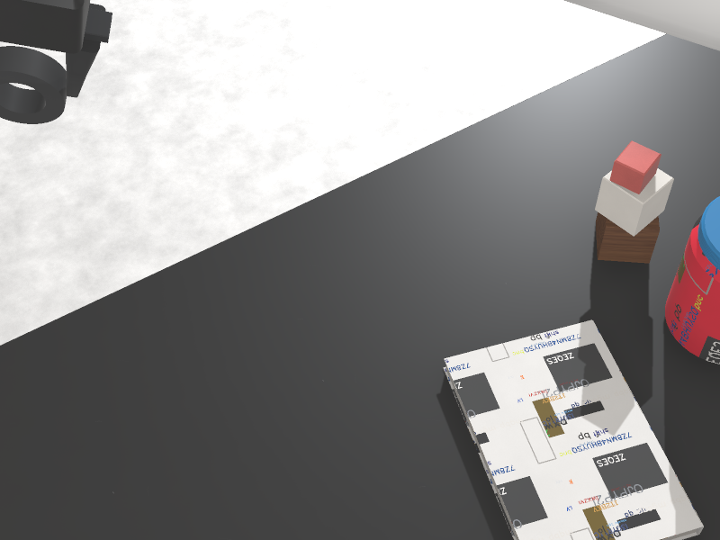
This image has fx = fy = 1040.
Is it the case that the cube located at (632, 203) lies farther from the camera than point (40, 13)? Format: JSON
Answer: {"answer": true}
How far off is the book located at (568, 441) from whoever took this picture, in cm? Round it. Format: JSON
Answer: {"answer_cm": 76}
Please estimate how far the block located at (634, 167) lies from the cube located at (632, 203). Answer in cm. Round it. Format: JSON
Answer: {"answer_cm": 3}
